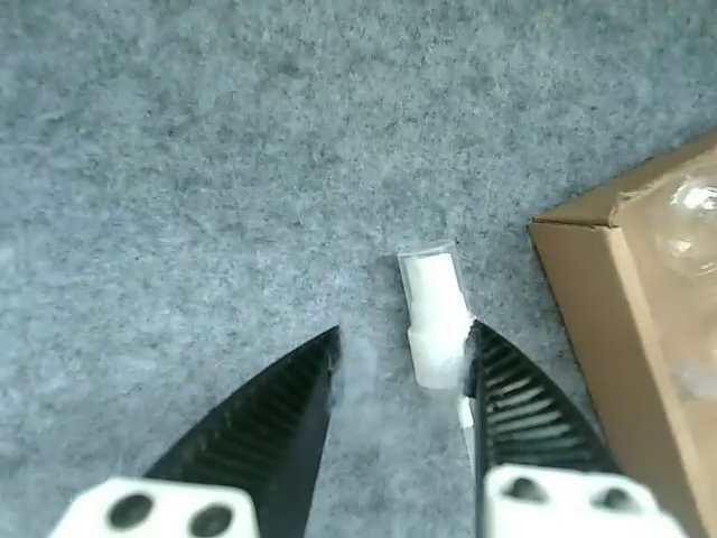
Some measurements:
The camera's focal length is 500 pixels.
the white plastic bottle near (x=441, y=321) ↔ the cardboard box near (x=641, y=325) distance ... 2 in
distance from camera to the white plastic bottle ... 6 in
